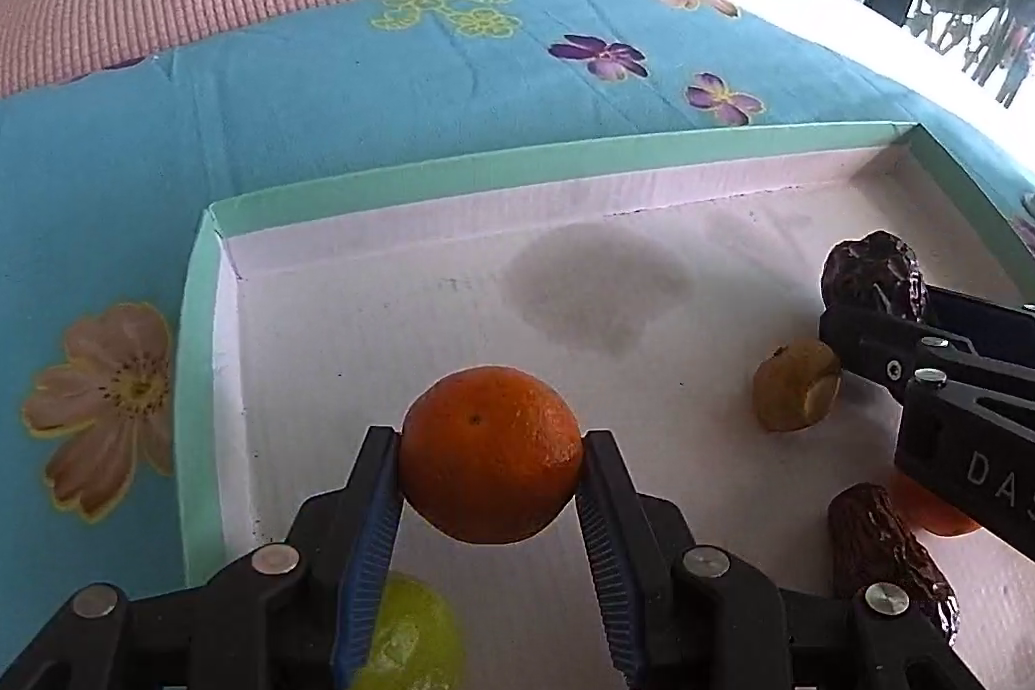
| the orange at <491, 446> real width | 3.4 cm |
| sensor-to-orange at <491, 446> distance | 10.7 cm |
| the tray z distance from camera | 19.1 cm |
